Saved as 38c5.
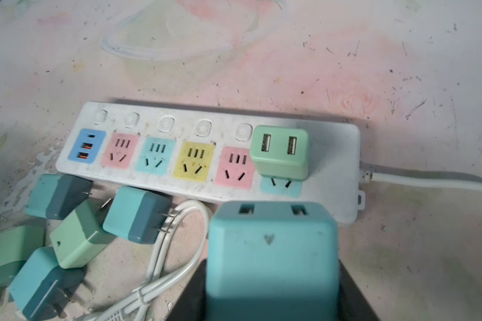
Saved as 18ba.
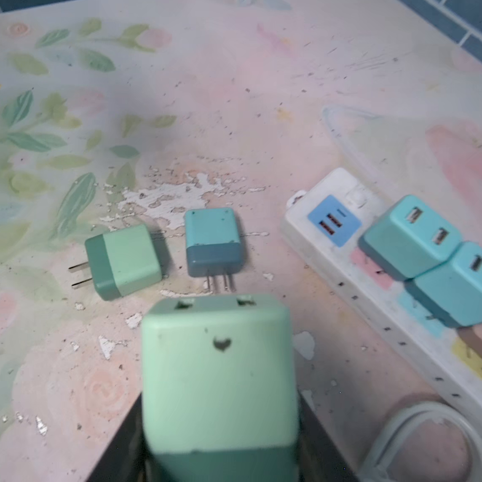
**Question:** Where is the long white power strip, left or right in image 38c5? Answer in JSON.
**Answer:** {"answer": "left"}

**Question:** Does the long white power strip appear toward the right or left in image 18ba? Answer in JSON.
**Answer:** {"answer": "right"}

